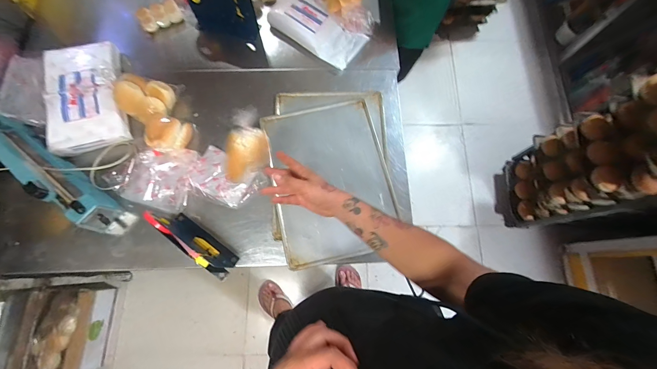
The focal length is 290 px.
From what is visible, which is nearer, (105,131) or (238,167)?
(238,167)

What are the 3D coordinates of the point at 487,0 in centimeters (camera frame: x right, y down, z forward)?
(81.9, -94.9, 148.5)

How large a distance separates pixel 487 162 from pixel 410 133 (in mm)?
418

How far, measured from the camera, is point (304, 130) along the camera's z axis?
0.837 metres

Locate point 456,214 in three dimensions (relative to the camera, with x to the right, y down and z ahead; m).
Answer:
(0.652, 0.154, 1.467)

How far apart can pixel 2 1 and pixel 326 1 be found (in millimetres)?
939

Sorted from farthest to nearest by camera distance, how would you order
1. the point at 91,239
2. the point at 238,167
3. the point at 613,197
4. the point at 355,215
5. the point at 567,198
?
the point at 567,198 → the point at 613,197 → the point at 91,239 → the point at 238,167 → the point at 355,215

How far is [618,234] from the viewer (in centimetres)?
130.6

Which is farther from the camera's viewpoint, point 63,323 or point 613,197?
point 63,323

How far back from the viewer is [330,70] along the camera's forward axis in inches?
35.28

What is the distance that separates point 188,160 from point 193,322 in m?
0.921

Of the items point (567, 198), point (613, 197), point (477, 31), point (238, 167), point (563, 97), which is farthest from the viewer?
point (477, 31)

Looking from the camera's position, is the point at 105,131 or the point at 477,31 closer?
the point at 105,131

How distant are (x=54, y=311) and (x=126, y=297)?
0.815 ft

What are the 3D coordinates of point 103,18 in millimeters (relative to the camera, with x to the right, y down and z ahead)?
(-812, -599, 1039)

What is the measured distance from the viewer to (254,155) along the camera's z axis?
23.87 inches

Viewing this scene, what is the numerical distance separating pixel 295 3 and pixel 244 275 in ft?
3.779

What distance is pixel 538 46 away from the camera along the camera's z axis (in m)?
1.505

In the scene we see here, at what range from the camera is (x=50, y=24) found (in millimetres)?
954

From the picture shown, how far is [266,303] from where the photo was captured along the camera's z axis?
1.337m

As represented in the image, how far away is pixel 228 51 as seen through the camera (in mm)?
988

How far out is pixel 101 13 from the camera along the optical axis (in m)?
1.039

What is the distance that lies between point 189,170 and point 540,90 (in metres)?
1.909
